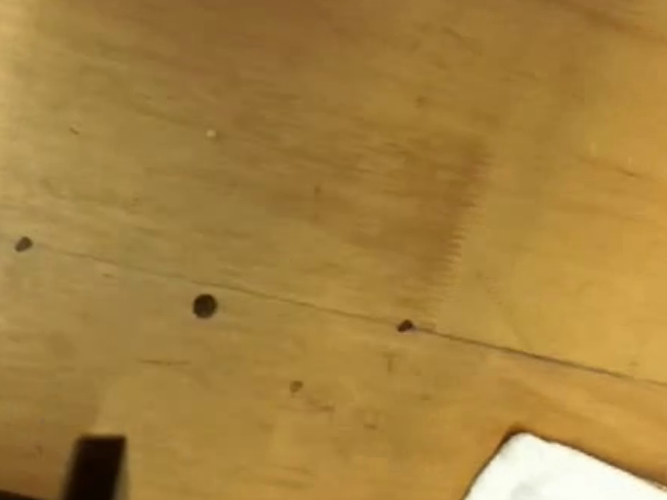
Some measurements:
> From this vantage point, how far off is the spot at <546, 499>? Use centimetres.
47.0 centimetres
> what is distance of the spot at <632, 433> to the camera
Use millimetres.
471 millimetres
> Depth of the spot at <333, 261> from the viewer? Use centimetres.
41.9 centimetres
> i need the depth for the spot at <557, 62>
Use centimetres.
41.6 centimetres
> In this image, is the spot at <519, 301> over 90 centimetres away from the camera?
no
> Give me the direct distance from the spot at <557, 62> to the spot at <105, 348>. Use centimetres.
19.3 centimetres
